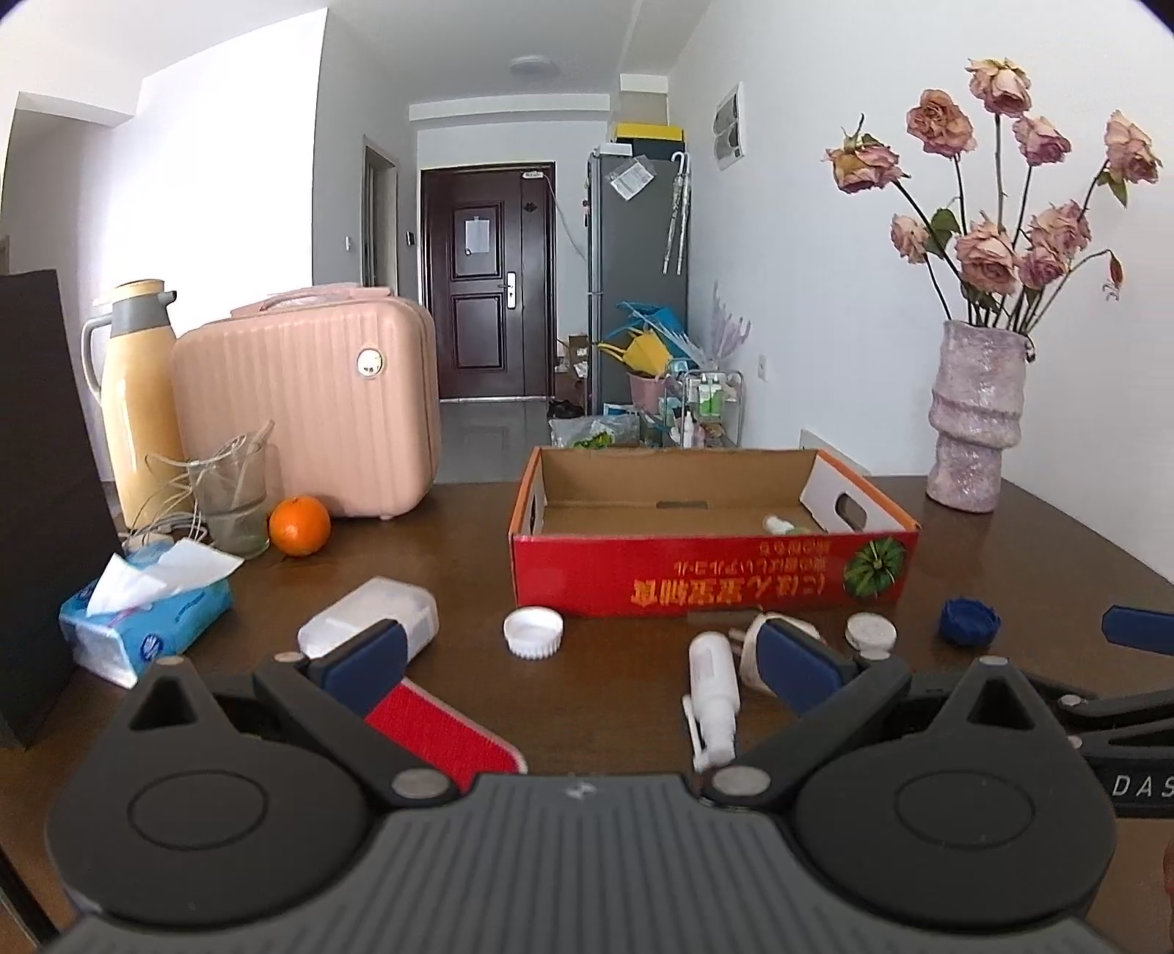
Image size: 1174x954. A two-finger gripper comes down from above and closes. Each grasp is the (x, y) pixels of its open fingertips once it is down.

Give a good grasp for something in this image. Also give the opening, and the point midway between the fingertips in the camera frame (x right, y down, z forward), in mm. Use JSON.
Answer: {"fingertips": [[928, 616], [1005, 646]], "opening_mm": 75, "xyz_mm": [308, 114, 351]}

